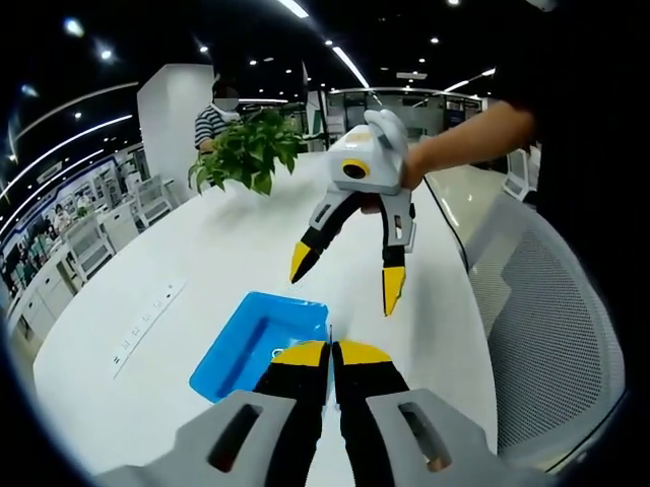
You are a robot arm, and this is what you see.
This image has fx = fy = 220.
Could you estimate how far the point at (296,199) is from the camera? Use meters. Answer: 0.758 m.
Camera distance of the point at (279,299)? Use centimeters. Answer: About 28.1 cm from the camera.
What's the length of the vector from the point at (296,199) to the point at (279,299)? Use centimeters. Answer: I'd say 53.6 cm.
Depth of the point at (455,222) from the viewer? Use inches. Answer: 81.0 in.
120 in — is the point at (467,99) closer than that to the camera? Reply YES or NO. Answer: NO
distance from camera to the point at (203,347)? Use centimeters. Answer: The depth is 26.4 cm.
